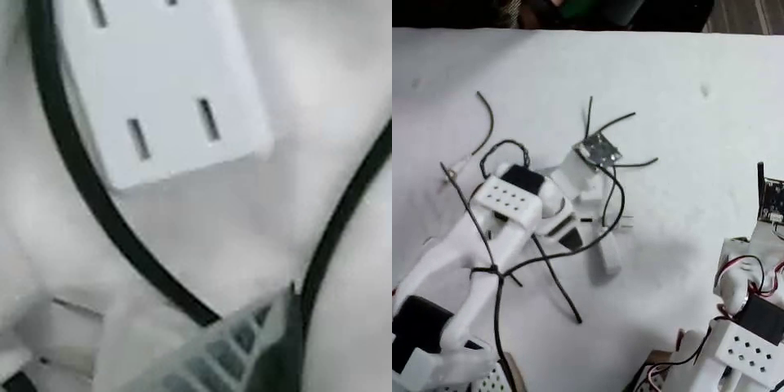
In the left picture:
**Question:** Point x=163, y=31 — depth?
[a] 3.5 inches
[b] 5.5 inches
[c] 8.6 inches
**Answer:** [b] 5.5 inches

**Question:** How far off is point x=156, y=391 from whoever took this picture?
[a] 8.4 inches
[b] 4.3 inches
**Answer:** [b] 4.3 inches

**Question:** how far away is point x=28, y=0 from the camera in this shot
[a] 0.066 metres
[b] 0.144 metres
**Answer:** [b] 0.144 metres

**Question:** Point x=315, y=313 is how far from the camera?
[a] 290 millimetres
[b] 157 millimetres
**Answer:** [b] 157 millimetres

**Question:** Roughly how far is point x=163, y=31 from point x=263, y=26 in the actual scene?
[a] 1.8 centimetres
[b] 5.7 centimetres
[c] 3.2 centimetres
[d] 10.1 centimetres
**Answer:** [a] 1.8 centimetres

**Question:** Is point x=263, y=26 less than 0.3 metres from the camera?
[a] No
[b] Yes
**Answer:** [b] Yes

